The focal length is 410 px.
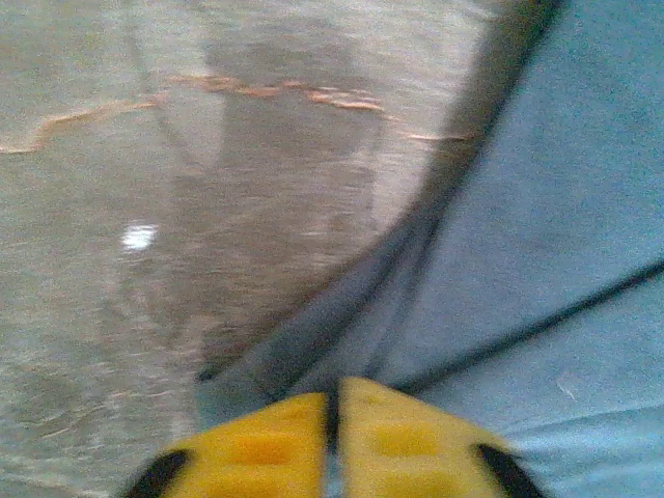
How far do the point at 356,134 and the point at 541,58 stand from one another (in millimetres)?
43

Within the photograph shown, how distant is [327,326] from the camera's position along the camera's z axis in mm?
106

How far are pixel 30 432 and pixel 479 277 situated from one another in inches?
5.01

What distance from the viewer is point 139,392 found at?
0.351 ft

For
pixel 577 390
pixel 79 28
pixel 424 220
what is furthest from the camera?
pixel 577 390

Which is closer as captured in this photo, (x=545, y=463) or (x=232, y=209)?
(x=232, y=209)

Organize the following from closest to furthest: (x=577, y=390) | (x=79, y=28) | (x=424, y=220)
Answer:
(x=79, y=28) → (x=424, y=220) → (x=577, y=390)

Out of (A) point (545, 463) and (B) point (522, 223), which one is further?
(A) point (545, 463)

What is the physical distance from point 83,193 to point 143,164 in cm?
1.5

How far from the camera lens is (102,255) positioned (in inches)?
3.62

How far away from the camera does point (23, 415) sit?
106mm

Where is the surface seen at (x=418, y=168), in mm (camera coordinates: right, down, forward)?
(21, -18, 93)

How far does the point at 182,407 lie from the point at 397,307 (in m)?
0.06

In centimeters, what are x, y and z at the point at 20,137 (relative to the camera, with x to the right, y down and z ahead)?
(-6.2, -2.3, 8.1)

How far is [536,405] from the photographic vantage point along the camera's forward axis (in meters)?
0.13

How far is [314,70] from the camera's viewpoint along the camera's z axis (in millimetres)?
83

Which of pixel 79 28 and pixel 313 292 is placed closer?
pixel 79 28

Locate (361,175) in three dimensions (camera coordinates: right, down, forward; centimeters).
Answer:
(0.8, -1.7, 9.2)

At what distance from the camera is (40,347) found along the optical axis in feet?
0.33

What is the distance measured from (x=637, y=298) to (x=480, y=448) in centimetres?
9.0

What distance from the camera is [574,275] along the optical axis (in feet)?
0.37

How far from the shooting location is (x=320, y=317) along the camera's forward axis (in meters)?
0.10

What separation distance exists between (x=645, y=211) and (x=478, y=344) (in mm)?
57
